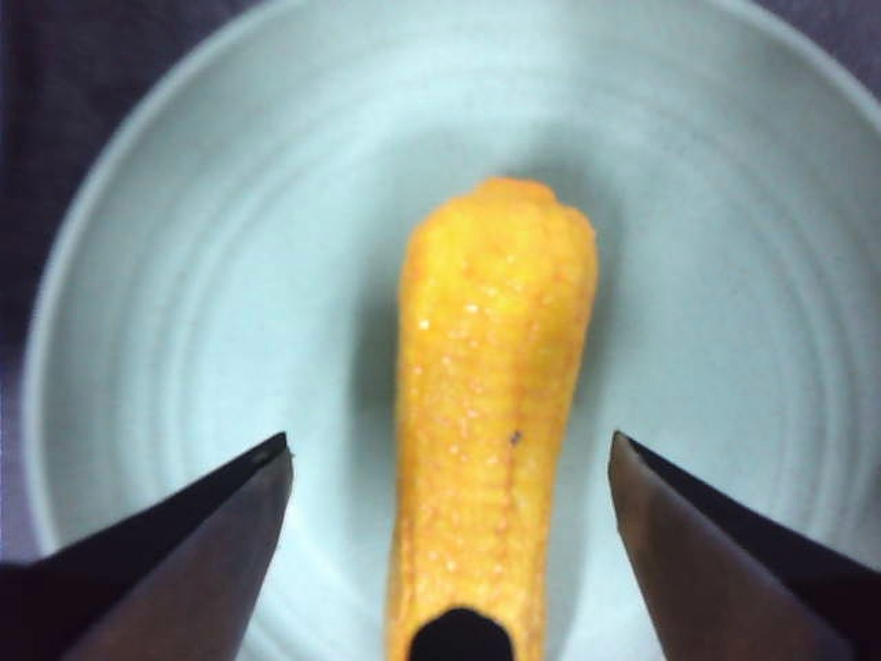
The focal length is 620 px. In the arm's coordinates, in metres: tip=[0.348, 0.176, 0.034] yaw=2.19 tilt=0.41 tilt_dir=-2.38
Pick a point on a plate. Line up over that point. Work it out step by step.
Plate: at (215, 310)
Spot straight below the gripper: (451, 448)
Error right in the picture ≈ -0.060 m
Error up in the picture ≈ 0.030 m
Picture right, in the arm's axes = (cos(yaw), sin(yaw)) = (cos(2.19), sin(2.19)) = (-0.580, 0.814)
Picture up, in the arm's axes = (-sin(yaw), cos(yaw)) = (-0.814, -0.580)
Move = error right · picture right + error up · picture up = -0.060 · (-0.580, 0.814) + 0.030 · (-0.814, -0.580) = (0.010, -0.066) m
Goal = tip + move = (0.348, 0.176) + (0.010, -0.066) = (0.358, 0.110) m
Distance to move = √(0.010² + (-0.066)²) = 0.067 m
Lined up to begin with (within 0.02 m)? 0.067 ≥ 0.02, so no
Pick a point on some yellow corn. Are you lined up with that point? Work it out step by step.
Yellow corn: at (500, 267)
Spot straight below the gripper: (451, 448)
Error right in the picture ≈ 0.010 m
Error up in the picture ≈ 0.037 m
Picture right, in the arm's axes = (cos(yaw), sin(yaw)) = (cos(2.19), sin(2.19)) = (-0.580, 0.814)
Picture up, in the arm's axes = (-sin(yaw), cos(yaw)) = (-0.814, -0.580)
Move = error right · picture right + error up · picture up = 0.010 · (-0.580, 0.814) + 0.037 · (-0.814, -0.580) = (-0.036, -0.013) m
Goal = tip + move = (0.348, 0.176) + (-0.036, -0.013) = (0.312, 0.163) m
Distance to move = √((-0.036)² + (-0.013)²) = 0.038 m
Lined up (within 0.02 m)? 0.038 ≥ 0.02, so no
